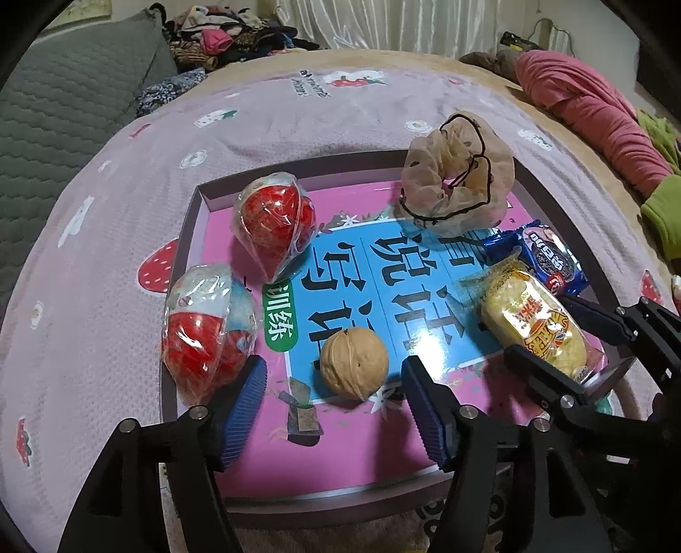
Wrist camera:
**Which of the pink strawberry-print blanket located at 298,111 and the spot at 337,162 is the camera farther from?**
pink strawberry-print blanket located at 298,111

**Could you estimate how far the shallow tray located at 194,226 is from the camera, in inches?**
6.8

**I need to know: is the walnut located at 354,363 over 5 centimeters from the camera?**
Yes

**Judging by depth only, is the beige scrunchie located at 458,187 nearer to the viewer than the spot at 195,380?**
No

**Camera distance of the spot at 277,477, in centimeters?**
10.7

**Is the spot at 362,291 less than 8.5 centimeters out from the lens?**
No

